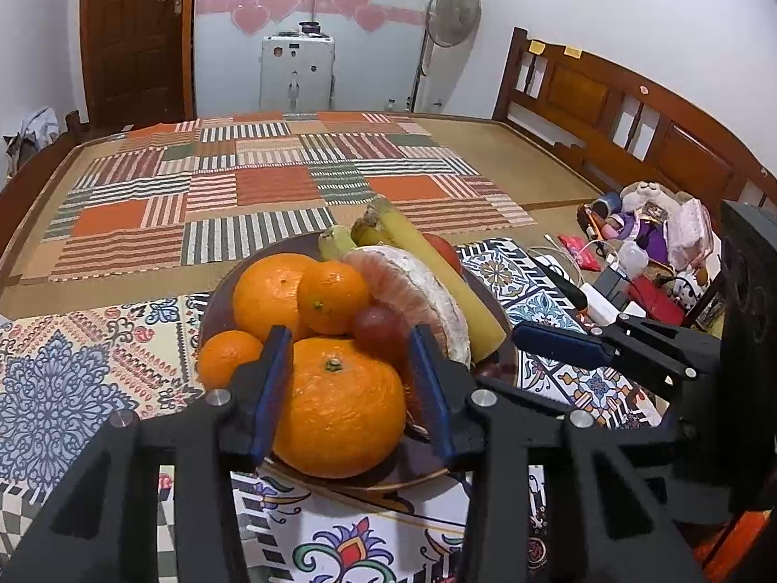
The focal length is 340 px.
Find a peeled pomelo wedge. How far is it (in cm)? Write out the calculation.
Location: (418, 289)
Edges: (400, 315), (439, 281)
Size in pixels = √((439 − 400)² + (315 − 281)²) = 52 px
True size ≈ 2.4 cm
Depth = focal length × true size ÷ size in pixels = 340 × 2.4 ÷ 52 = 15.7 cm
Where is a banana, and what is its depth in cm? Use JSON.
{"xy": [423, 246], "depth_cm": 17.9}
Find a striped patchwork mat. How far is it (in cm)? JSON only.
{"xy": [265, 191], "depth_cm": 71.6}
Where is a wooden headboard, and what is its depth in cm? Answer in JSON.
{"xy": [626, 109], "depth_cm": 88.6}
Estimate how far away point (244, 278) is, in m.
0.180
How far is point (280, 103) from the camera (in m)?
1.572
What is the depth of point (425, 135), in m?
1.143
